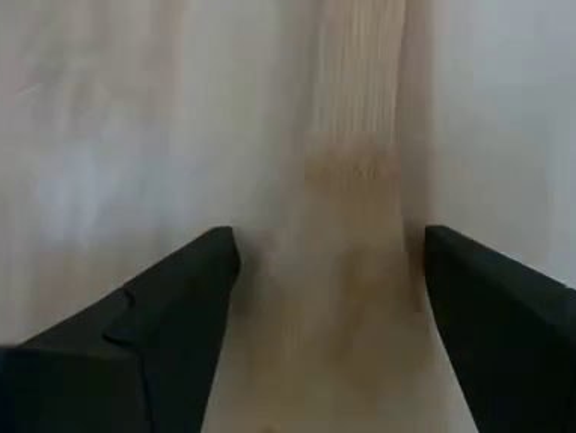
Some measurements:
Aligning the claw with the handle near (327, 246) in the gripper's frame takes 0.1 cm left and 0.5 cm up.
